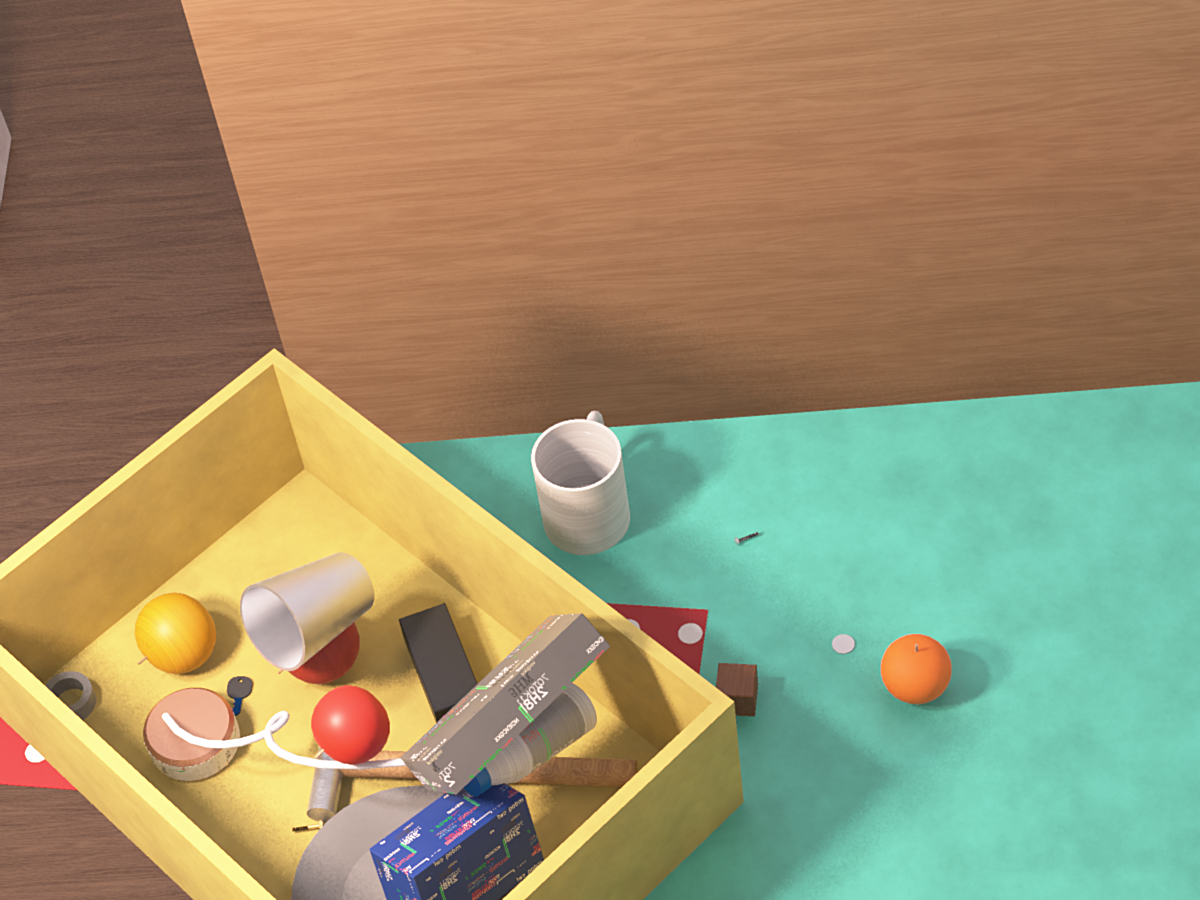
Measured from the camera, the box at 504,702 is 2.18 meters away.
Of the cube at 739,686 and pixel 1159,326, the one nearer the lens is the cube at 739,686.
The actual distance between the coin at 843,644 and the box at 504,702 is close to 0.39 meters.
